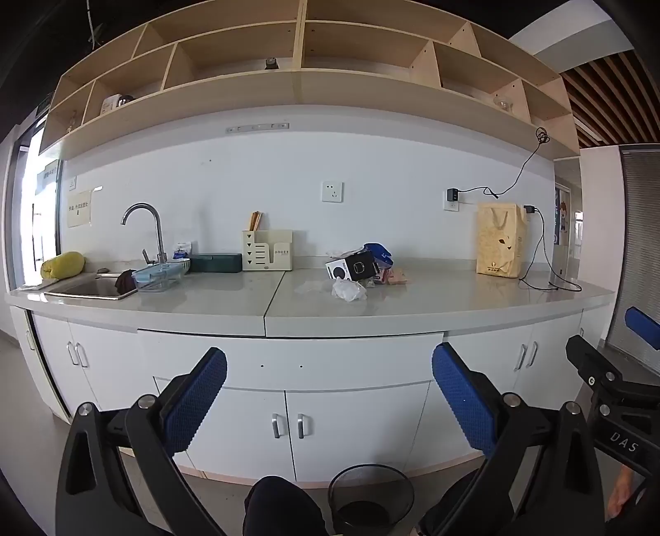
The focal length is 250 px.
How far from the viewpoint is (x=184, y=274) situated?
0.926 meters

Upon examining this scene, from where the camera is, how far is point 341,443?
2.164ft

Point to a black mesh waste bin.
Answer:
(370, 499)

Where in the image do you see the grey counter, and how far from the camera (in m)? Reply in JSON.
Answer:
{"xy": [433, 303], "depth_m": 0.635}

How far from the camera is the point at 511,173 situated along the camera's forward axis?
3.647 ft

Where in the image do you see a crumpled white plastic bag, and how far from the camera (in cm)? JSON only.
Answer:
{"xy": [349, 290], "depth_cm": 64.3}

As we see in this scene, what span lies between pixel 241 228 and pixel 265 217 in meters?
0.121

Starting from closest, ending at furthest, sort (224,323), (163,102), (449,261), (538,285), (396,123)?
(224,323) < (163,102) < (538,285) < (396,123) < (449,261)

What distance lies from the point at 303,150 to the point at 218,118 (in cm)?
45.2

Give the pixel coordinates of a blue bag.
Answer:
[378,252]

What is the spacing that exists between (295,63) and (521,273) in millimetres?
1447

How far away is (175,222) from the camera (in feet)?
3.359

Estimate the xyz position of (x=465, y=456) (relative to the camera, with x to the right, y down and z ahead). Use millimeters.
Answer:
(590, 794, 773)

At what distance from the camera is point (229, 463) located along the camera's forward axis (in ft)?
2.150

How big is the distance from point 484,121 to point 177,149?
1.485 meters

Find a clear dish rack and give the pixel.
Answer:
(159, 277)

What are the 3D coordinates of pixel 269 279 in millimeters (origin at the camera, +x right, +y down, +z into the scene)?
(-211, 20, 880)

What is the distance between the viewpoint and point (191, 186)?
998 millimetres

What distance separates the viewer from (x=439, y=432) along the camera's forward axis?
0.696m

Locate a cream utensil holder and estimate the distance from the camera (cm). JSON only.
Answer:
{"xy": [267, 250], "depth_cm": 100.4}

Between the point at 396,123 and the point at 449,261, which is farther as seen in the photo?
the point at 449,261

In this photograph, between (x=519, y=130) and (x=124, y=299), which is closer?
(x=124, y=299)

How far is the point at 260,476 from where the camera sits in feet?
2.233
